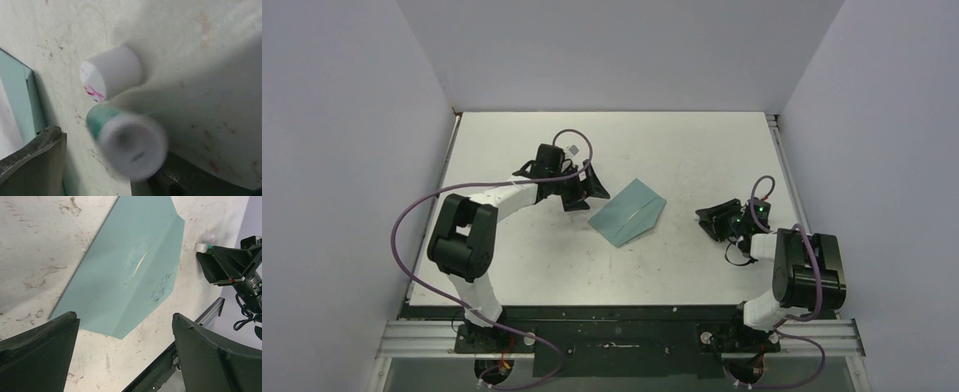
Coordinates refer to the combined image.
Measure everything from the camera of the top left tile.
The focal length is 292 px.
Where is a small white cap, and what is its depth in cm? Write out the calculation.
Pixel: (111, 72)
Edges: (84, 86), (139, 60)
Size in pixels = √((139 - 84)² + (86 - 60)²) = 61 px
Actual size ≈ 2.7 cm
Depth = focal length × actual size / size in pixels = 292 × 2.7 / 61 = 12.9 cm
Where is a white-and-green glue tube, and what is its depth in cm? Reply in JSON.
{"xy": [128, 140], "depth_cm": 10.2}
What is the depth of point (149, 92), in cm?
13.1
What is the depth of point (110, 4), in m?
0.129
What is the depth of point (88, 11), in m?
0.145
